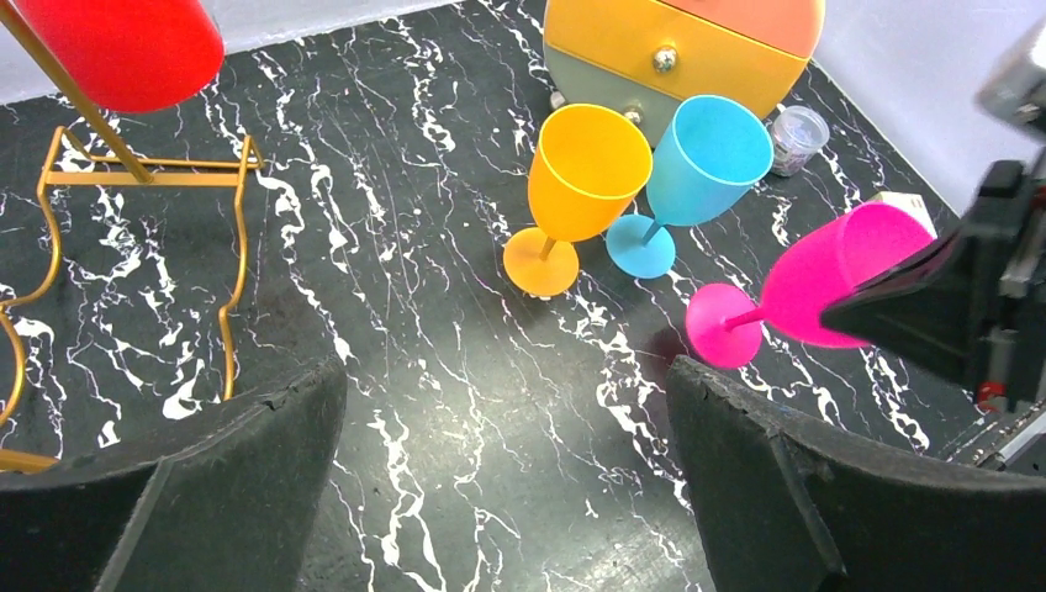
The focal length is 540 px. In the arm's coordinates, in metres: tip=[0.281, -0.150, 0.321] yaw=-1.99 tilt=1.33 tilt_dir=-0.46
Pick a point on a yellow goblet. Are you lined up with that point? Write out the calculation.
Yellow goblet: at (593, 159)
Where the gripper would land if lowered straight down: (437, 487)
Error right in the image ≈ 0.101 m
Error up in the image ≈ 0.237 m
Image right, in the arm's axes = (cos(yaw), sin(yaw)) = (cos(-1.99), sin(-1.99)) = (-0.407, -0.913)
Image up, in the arm's axes = (-sin(yaw), cos(yaw)) = (0.913, -0.407)
Move = error right · image right + error up · image up = 0.101 · (-0.407, -0.913) + 0.237 · (0.913, -0.407) = (0.175, -0.189) m
New position = tip + move = (0.281, -0.150) + (0.175, -0.189) = (0.456, -0.339) m
Distance to move = √(0.175² + (-0.189)²) = 0.258 m
Lined up (within 0.02 m)? 0.258 ≥ 0.02, so no
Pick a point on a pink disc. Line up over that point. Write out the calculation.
Pink disc: at (728, 348)
Where the gripper would land if lowered straight down: (437, 487)
Error right in the image ≈ 0.234 m
Error up in the image ≈ 0.111 m
Image right, in the arm's axes = (cos(yaw), sin(yaw)) = (cos(-1.99), sin(-1.99)) = (-0.407, -0.913)
Image up, in the arm's axes = (-sin(yaw), cos(yaw)) = (0.913, -0.407)
Move = error right · image right + error up · image up = 0.234 · (-0.407, -0.913) + 0.111 · (0.913, -0.407) = (0.006, -0.259) m
New position = tip + move = (0.281, -0.150) + (0.006, -0.259) = (0.287, -0.409) m
Distance to move = √(0.006² + (-0.259)²) = 0.259 m
Lined up already (within 0.02 m)? 0.259 ≥ 0.02, so no
